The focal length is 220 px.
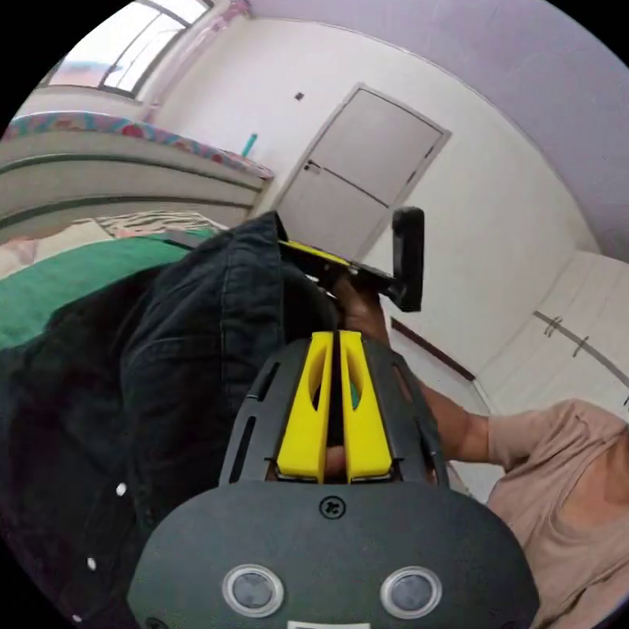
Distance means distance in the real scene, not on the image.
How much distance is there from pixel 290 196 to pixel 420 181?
138.1 cm

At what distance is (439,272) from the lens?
2.115 metres

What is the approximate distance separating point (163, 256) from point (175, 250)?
63 mm

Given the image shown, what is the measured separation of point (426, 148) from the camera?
5.861 feet

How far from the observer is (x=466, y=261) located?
1.983 m

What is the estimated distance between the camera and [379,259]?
7.683 ft

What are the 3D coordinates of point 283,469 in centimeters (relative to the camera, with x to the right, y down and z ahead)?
(-1.1, 4.7, 5.8)

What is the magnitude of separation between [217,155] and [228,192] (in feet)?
1.557

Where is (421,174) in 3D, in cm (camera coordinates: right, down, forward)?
(105.7, -148.7, 190.0)

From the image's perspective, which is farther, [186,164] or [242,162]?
[242,162]

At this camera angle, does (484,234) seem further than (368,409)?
Yes

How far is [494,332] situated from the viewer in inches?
82.80

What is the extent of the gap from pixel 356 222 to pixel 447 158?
3.966 ft

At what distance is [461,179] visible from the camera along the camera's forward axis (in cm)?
173.8

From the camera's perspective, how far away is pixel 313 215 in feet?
7.709

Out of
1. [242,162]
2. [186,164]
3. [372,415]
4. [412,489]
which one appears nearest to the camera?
[412,489]

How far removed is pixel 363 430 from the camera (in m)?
0.068

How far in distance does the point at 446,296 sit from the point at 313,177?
1946mm

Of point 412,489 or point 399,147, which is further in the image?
point 399,147

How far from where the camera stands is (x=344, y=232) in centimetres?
234.1

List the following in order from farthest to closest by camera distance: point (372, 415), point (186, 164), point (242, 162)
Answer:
point (242, 162)
point (186, 164)
point (372, 415)

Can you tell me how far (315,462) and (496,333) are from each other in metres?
2.976

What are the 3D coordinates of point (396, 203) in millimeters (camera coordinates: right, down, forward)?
(818, -1179, 2072)
